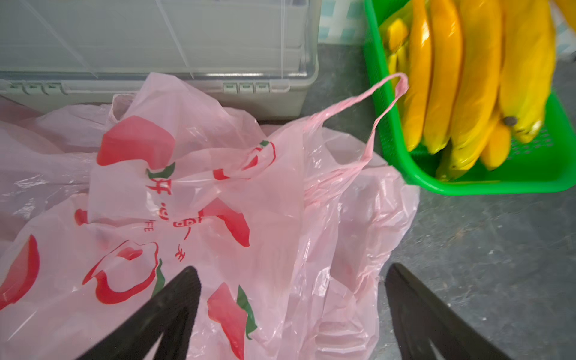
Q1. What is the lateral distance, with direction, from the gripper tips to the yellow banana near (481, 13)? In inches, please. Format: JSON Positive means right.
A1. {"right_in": 8.8}

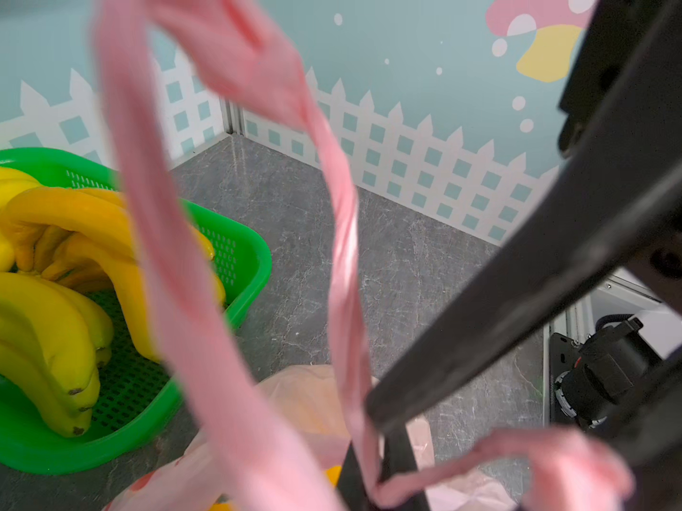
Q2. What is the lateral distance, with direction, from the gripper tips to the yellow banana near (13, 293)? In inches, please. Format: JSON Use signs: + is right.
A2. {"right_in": -13.0}

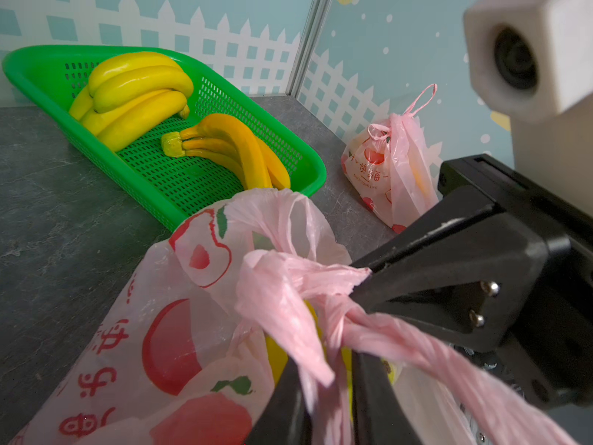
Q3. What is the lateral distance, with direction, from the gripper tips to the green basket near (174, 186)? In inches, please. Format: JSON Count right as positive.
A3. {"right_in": -9.7}

